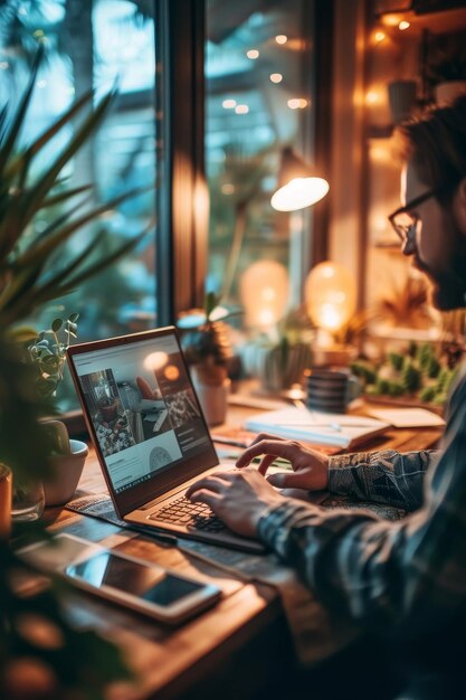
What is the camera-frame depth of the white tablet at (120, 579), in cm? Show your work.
Edge pixels: (25, 547), (204, 610)
Physical size across the view: about 24.8 cm
Size in the image = sqrt((204 - 25)^2 + (610 - 547)^2) = 190 px
Focal length: about 700 px
Distance = focal length * physical size / size in the image = 700 * 24.8 / 190 = 91.4 cm
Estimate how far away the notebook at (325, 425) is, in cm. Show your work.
Edge pixels: (247, 420), (373, 434)
Physical size across the view: about 31.1 cm
Size in the image = sqrt((373 - 247)^2 + (434 - 420)^2) = 127 px
Distance = focal length * physical size / size in the image = 700 * 31.1 / 127 = 171.4 cm
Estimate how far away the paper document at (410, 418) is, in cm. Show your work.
Edge pixels: (368, 415), (442, 418)
Physical size across the view: about 19.9 cm
Size in the image = sqrt((442 - 368)^2 + (418 - 415)^2) = 74 px
Distance = focal length * physical size / size in the image = 700 * 19.9 / 74 = 188.2 cm
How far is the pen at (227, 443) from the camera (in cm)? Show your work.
Edge pixels: (211, 438), (247, 445)
Physical size across the view: about 8.7 cm
Size in the image = sqrt((247 - 211)^2 + (445 - 438)^2) = 37 px
Distance = focal length * physical size / size in the image = 700 * 8.7 / 37 = 164.6 cm
